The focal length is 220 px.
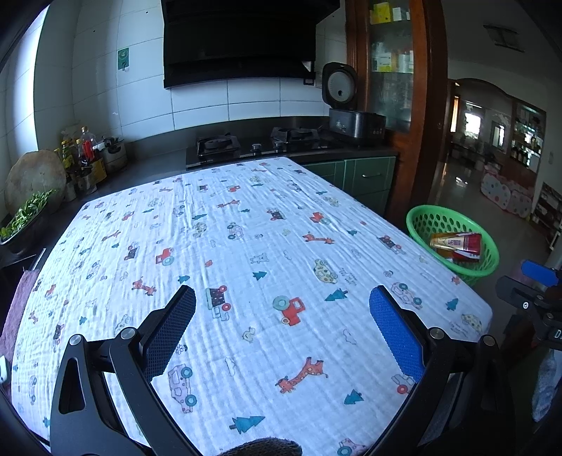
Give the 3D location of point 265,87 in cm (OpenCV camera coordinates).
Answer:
(-10.7, -83.6, 110.3)

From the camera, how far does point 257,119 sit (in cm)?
118.9

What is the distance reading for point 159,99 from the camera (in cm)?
89.9

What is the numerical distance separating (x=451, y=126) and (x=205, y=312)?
622.5 centimetres

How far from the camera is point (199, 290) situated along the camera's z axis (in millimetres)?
260

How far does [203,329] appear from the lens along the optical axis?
212 millimetres

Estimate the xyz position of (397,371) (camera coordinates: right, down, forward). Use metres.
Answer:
(0.116, 0.148, 0.160)

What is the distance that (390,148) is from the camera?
3.562 feet

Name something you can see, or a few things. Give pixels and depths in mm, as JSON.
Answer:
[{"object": "patterned tablecloth", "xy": [246, 246], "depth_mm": 340}]

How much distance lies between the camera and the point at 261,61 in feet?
3.161

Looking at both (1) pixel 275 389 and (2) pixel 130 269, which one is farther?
(2) pixel 130 269

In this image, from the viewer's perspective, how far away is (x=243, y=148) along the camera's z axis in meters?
0.983

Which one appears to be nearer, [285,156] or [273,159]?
[273,159]

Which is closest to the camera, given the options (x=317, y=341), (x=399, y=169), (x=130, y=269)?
(x=317, y=341)

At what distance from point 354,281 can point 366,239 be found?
0.332 ft

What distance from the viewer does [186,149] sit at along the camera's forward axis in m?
1.040

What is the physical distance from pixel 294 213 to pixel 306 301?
0.208 meters

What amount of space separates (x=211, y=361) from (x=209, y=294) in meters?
0.094
